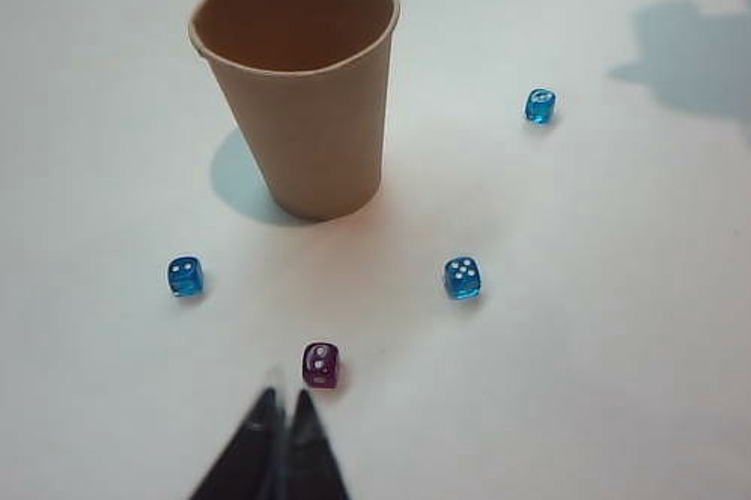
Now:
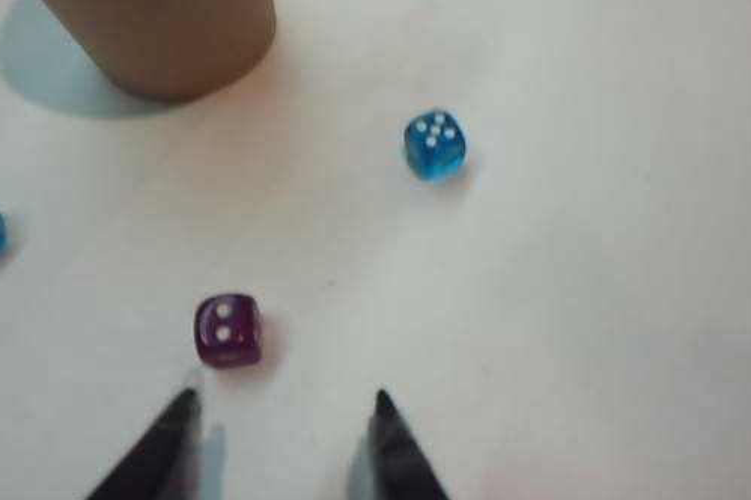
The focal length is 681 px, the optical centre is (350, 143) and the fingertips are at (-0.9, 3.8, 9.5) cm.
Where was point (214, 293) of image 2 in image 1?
[317, 341]
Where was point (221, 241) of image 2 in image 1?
[325, 312]
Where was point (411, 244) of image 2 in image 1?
[437, 337]
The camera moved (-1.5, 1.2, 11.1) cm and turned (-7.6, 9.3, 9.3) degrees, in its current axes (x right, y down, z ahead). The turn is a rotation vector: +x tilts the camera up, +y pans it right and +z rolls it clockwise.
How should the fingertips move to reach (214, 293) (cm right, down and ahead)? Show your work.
Match in image 1: (317, 341)
Lens distortion: small
With the camera's turn undone = (317, 341) rotated by (7.6, -9.3, -9.3) degrees = (232, 260)
Parallax in y = 260 - 293 = -33 px
Pixels from centre = 260 - 143 = 117 px
Depth = (focal length * move down - pixels from centre * move ahead) / parallax = (681 * 1.2 - 117 * 11.1) / (-33) = (817.2 - 1298.7) / (-33) = -481.5 / (-33) = 14.6 cm
Right of the camera = (x - centre x) * depth / focal length = (214 - 350) * 14.6 / 681 = -2.9 cm
Down from the camera = (y - centre y) * depth / focal length = (293 - 143) * 14.6 / 681 = 3.2 cm
Offset = (right, down, depth) - fingertips = (-2.9, 3.2, 14.6) - (-0.9, 3.8, 9.5) = (-2.0, -0.6, 5.1) cm
Would the fingertips close on that exact spot? no
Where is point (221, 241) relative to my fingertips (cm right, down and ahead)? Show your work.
Match in image 1: (325, 312)
Lens distortion: small, but the shift is too small to rely on once the turn is undone
Depth by eye ~ 16.1 cm
Right of the camera = (x - centre x) * depth / focal length = (221 - 350) * 16.1 / 681 = -3.0 cm
Down from the camera = (y - centre y) * depth / focal length = (241 - 143) * 16.1 / 681 = 2.3 cm
Offset = (right, down, depth) - fingertips = (-3.0, 2.3, 16.1) - (-0.9, 3.8, 9.5) = (-2.1, -1.5, 6.6) cm
Would the fingertips close on that exact spot? no
